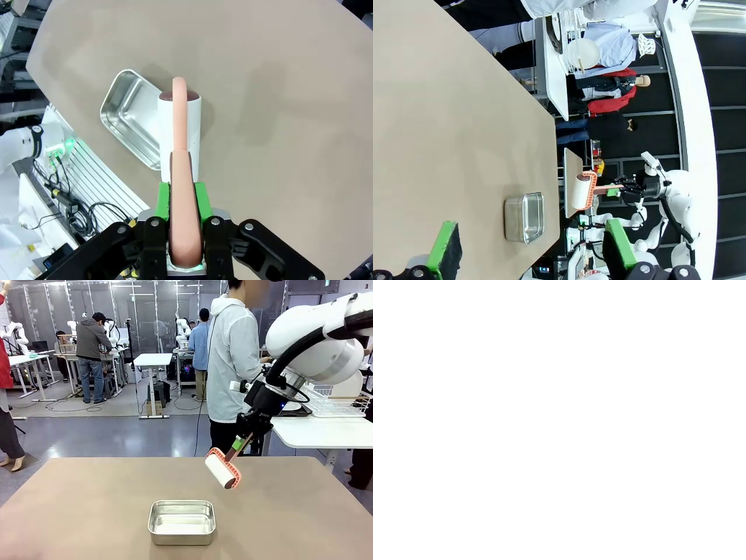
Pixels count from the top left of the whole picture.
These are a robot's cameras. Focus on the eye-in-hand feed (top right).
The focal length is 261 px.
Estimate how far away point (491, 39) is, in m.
2.583
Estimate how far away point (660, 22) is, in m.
4.313
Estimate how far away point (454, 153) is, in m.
0.453
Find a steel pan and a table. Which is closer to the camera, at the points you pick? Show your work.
Steel pan: pixel (525, 217), depth ≈ 60.8 cm
Table: pixel (386, 121), depth ≈ 30.3 cm
Compare the depths: 30.3 < 60.8
Closer: table
